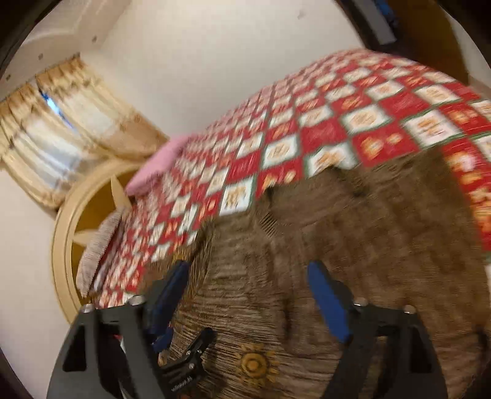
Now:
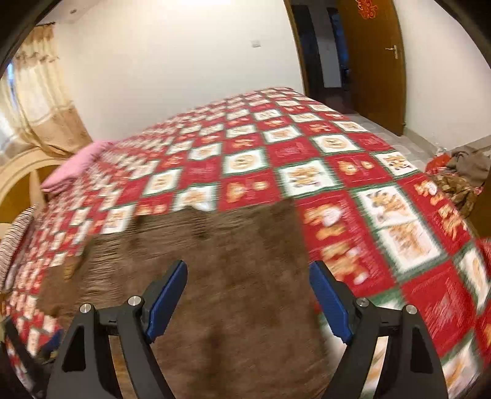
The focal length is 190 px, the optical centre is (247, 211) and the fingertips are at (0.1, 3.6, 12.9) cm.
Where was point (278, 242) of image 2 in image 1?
[447, 187]
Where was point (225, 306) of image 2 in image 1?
[415, 258]
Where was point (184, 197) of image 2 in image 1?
[315, 161]
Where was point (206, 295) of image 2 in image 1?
[390, 252]
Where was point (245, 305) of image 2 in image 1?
[435, 254]
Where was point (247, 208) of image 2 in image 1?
[396, 160]
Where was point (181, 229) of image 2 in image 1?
[330, 190]
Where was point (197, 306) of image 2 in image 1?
[384, 265]
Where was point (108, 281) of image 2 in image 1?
[241, 264]
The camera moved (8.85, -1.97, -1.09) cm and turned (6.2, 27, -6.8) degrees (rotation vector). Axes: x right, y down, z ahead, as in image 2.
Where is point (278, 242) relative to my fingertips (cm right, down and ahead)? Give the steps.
In image 1: (447, 187)
Lens distortion: too large to triangulate
Depth by eye ≈ 20.9 cm
Right of the camera = (x − centre x) × depth ÷ focal length = (278 − 247) × 20.9 ÷ 190 = 3.4 cm
Down from the camera = (y − centre y) × depth ÷ focal length = (242 − 211) × 20.9 ÷ 190 = 3.4 cm
From the fingertips = (right, down, depth) − fingertips = (3.4, 3.4, 20.9) − (0.1, 3.6, 12.9) = (3.3, -0.2, 8.0) cm
Between the fingers? no
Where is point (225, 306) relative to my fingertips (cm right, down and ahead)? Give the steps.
In image 1: (415, 258)
Lens distortion: too large to triangulate
Depth by eye ≈ 16.4 cm
Right of the camera ≈ -2.1 cm
Down from the camera ≈ 9.0 cm
From the fingertips = (right, down, depth) − fingertips = (-2.1, 9.0, 16.4) − (0.1, 3.6, 12.9) = (-2.2, 5.4, 3.5) cm
Between the fingers? no
